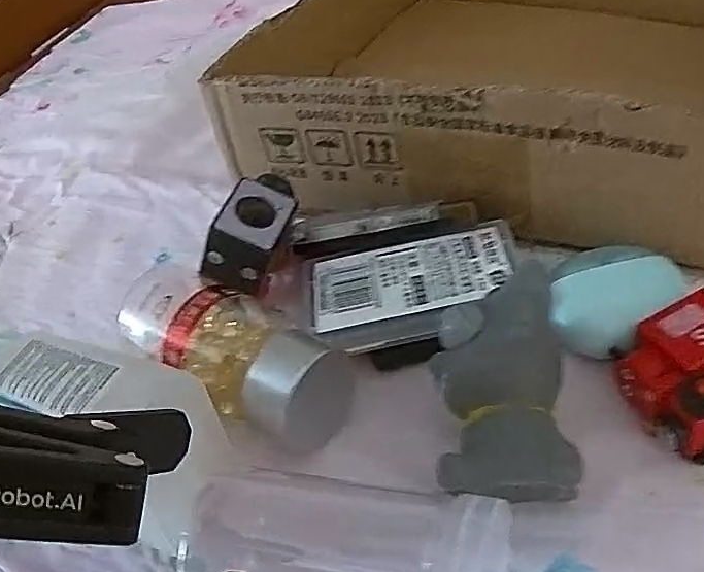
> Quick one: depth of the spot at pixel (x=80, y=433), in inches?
6.9 in
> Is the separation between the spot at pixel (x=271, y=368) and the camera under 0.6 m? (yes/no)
yes
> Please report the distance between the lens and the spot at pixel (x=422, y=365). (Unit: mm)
293 mm
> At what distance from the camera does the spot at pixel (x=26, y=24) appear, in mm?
701 mm
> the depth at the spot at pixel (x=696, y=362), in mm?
236 mm
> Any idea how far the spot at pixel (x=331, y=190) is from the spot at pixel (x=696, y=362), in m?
0.184 m
